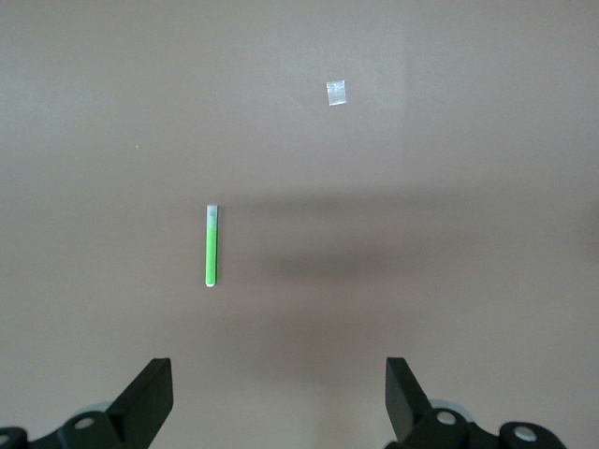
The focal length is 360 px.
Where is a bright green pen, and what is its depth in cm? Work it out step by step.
Pixel: (211, 210)
Endpoints: (210, 286), (212, 205)
Apparent size = √((212 − 210)² + (286 − 205)²) = 81 px
Real size ≈ 13.4 cm
Distance from the camera = focal length × real size / apparent size = 360 × 13.4 / 81 = 59.6 cm
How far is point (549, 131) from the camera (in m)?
0.475
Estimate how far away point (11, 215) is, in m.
0.595
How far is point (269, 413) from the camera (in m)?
0.655
